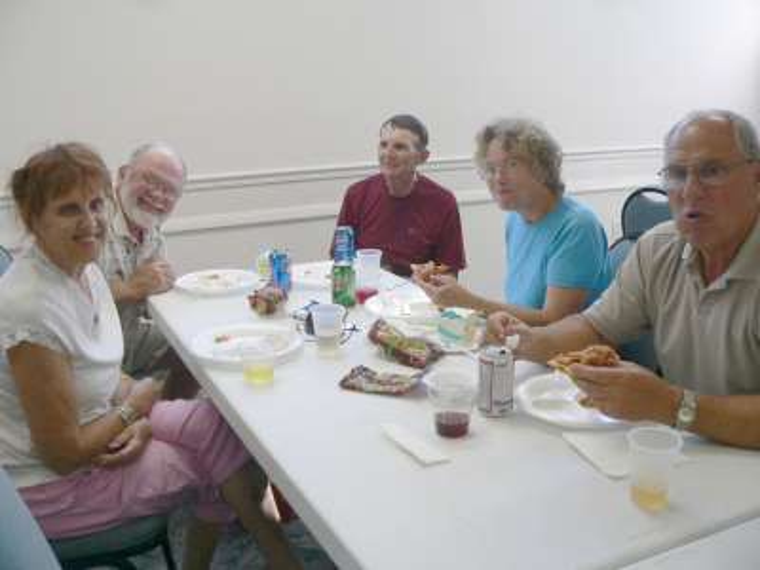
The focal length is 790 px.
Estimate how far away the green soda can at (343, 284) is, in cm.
232.7
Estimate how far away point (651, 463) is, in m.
1.151
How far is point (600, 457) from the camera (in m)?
1.400
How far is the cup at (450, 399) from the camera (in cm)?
144.8
